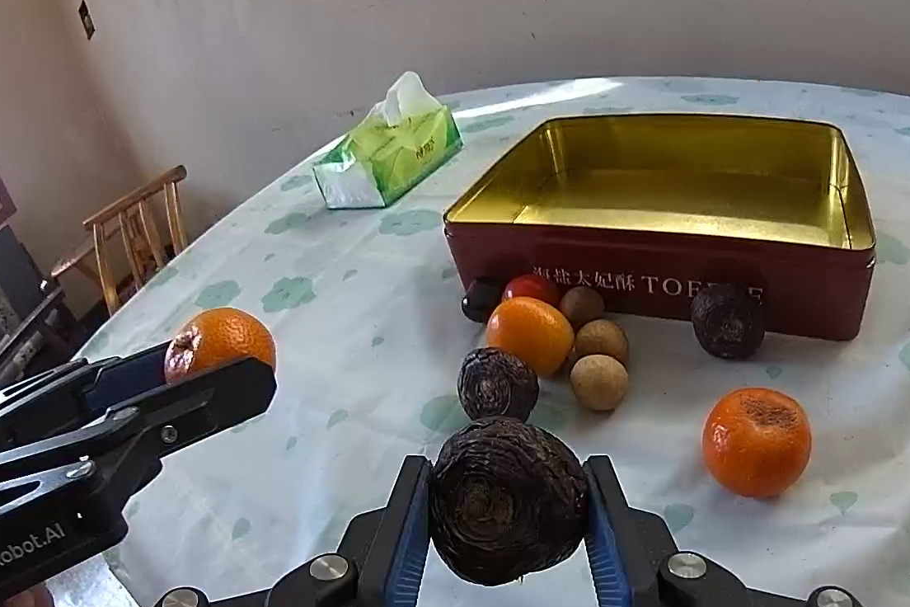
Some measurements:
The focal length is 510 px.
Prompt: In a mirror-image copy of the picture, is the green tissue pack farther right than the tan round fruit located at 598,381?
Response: Yes

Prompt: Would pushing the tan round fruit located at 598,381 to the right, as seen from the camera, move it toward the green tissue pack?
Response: No

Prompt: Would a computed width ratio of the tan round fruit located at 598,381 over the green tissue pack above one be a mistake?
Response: Yes

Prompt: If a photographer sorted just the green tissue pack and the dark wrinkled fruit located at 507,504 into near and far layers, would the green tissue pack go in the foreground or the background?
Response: The background

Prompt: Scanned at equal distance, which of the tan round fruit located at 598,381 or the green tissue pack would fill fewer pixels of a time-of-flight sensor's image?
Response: The tan round fruit

